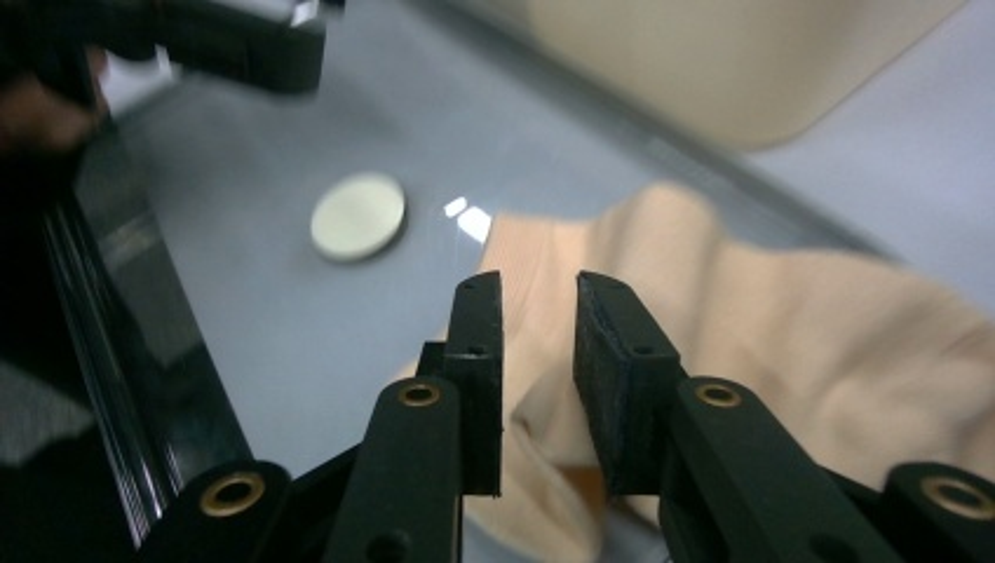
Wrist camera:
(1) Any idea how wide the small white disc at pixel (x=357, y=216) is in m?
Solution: about 0.036 metres
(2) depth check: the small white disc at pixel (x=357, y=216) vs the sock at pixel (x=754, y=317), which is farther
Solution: the small white disc
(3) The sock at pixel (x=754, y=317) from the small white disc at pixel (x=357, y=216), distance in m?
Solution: about 0.129 metres
